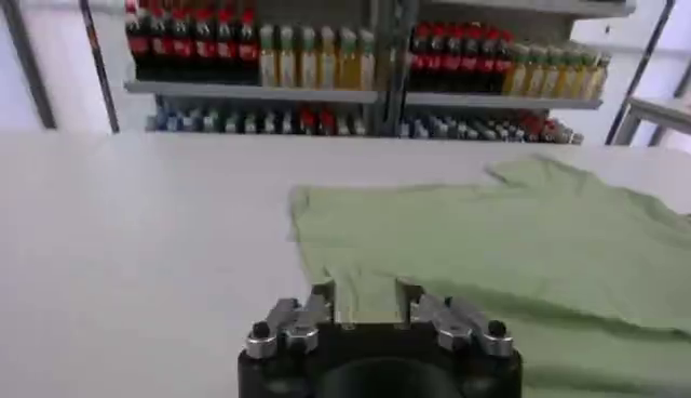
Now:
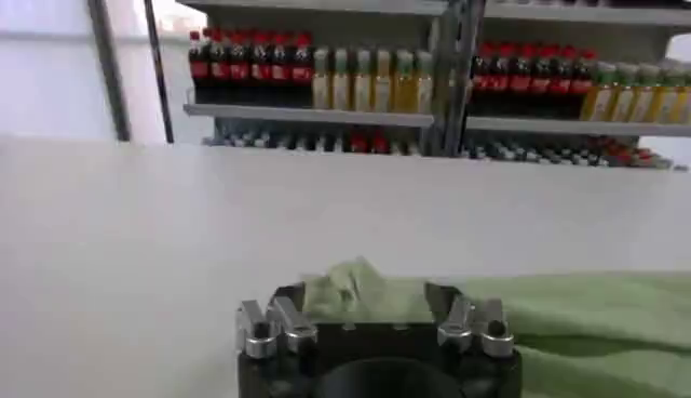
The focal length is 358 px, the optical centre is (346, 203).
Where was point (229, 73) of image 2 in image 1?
[172, 49]
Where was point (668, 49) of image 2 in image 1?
[572, 32]
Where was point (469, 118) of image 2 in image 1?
[408, 94]
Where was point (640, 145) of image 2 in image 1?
[549, 117]
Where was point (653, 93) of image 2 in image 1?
[559, 72]
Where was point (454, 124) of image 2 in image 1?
[394, 100]
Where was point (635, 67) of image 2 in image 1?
[544, 49]
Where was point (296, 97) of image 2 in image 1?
[243, 75]
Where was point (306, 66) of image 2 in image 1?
[252, 44]
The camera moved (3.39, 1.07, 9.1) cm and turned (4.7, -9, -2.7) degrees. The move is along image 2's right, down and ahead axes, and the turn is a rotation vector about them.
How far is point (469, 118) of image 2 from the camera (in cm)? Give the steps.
In image 1: (408, 94)
Lens distortion: small
With the camera's turn undone = (408, 94) rotated by (-4.7, 9, 2.7) degrees = (471, 126)
Shift in y = 126 − 118 = 8 px, too small to triangulate
Depth by eye ≈ 123.7 cm
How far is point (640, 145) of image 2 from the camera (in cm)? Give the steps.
In image 1: (549, 117)
Lens distortion: small
With the camera's turn undone = (549, 117) rotated by (-4.7, 9, 2.7) degrees = (631, 152)
Shift in x = 631 − 640 = -9 px, too small to triangulate
Depth by eye ≈ 172.0 cm
